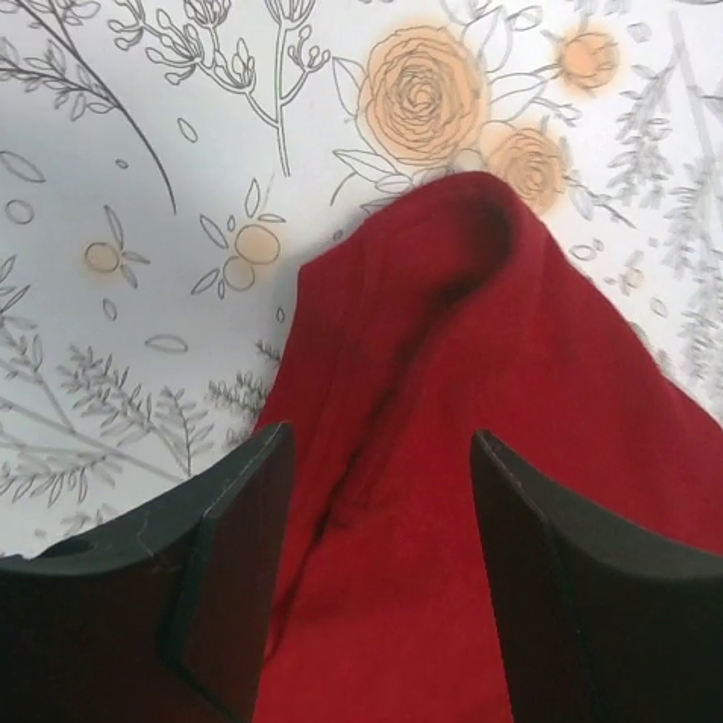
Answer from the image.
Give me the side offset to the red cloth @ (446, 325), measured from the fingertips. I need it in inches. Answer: The side-to-side move that centers the gripper on the red cloth @ (446, 325) is 0.8 in to the right.
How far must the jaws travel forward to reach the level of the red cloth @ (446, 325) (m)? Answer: Along where the gripper points, the separation between its tips and the red cloth @ (446, 325) is 0.044 m.
